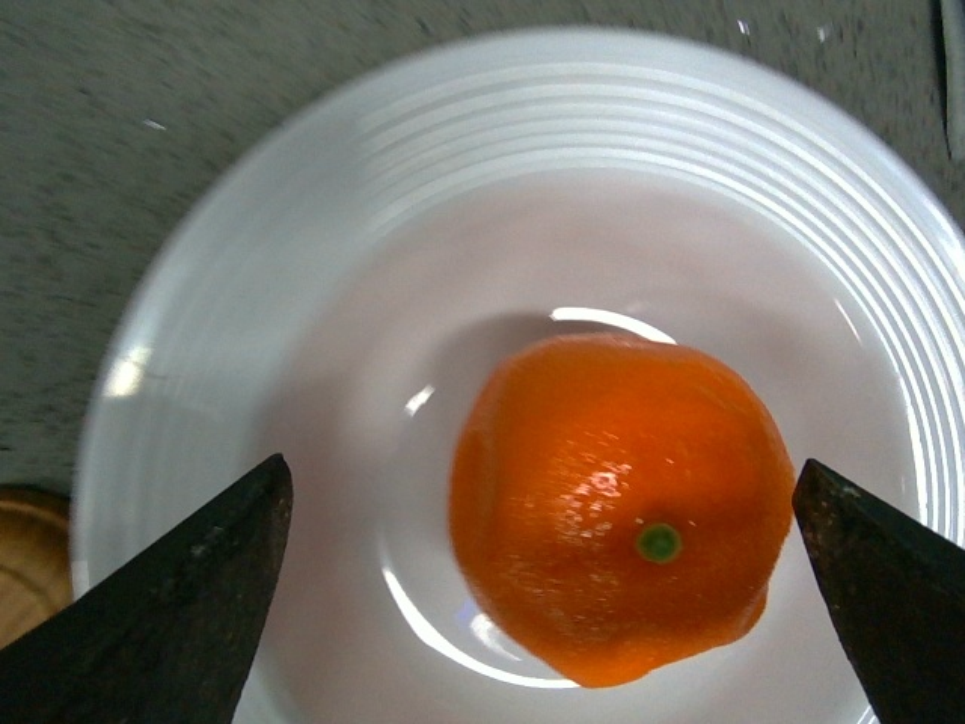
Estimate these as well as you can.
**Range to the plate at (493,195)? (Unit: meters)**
0.139 m.

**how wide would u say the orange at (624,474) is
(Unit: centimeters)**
7.0 cm.

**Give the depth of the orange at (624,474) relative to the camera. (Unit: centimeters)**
10.8 cm.

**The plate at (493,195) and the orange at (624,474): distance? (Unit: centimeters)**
7.0 cm.

